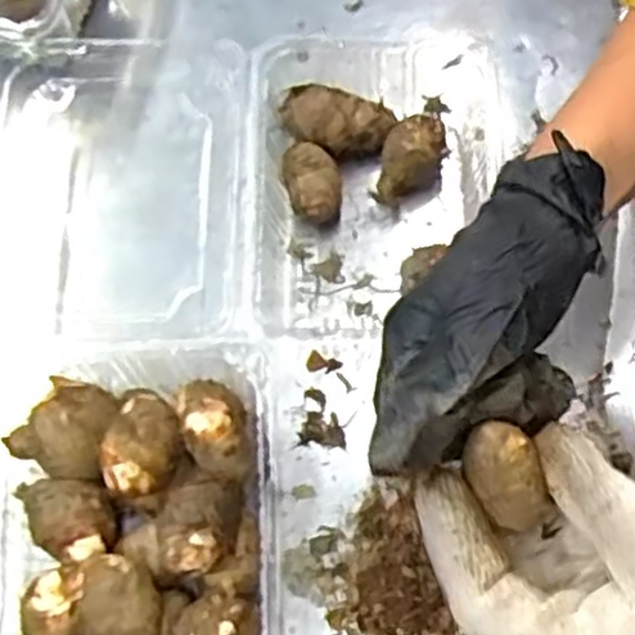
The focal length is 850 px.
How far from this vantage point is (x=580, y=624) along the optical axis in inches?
9.93

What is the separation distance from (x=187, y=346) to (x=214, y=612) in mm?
124

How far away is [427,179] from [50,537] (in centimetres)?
26.7

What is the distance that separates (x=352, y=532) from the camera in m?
0.435

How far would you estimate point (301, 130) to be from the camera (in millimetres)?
485

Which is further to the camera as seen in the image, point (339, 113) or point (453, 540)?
point (339, 113)

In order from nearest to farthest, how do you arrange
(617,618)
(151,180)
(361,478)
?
(617,618)
(361,478)
(151,180)

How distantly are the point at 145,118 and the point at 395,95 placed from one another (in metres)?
0.149

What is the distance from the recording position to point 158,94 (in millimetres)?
516

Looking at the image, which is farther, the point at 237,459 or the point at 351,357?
the point at 351,357

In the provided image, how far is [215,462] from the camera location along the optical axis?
0.398 metres

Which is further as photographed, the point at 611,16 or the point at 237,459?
the point at 611,16

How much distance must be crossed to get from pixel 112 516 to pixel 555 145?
0.263 metres

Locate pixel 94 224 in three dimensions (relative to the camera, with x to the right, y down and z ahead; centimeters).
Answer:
(-12.5, -5.3, 51.3)

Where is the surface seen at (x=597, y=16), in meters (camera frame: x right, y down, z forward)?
(0.175, -0.189, 0.521)

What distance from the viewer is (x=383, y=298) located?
0.473 metres

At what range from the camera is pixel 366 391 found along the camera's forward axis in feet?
1.503

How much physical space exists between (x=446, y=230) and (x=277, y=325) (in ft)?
0.363

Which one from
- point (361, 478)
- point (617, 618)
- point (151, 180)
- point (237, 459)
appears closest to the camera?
point (617, 618)

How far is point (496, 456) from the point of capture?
27.2 centimetres

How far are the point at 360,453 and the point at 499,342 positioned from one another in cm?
18.9

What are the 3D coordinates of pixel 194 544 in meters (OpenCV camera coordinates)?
(-0.052, 0.099, 0.377)

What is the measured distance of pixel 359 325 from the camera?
0.471m
